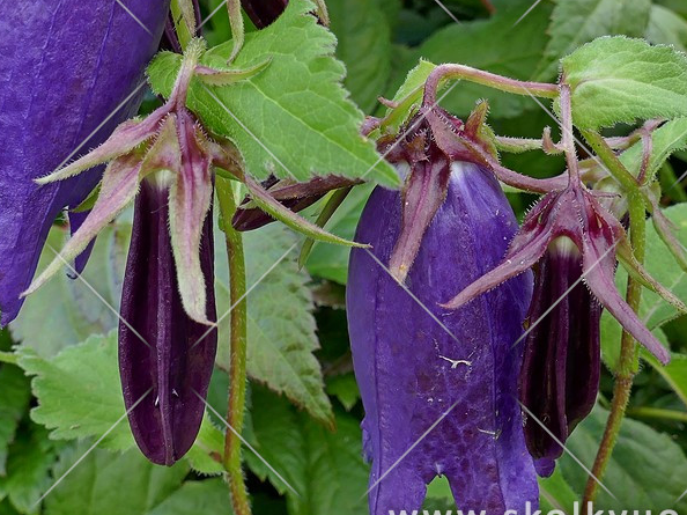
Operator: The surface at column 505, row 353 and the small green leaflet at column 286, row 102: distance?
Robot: 1.7 inches.
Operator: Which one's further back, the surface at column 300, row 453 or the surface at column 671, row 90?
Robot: The surface at column 300, row 453.
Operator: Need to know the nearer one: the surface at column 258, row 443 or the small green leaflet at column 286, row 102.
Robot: The small green leaflet at column 286, row 102.
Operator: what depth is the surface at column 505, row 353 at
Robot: 6.8 inches.
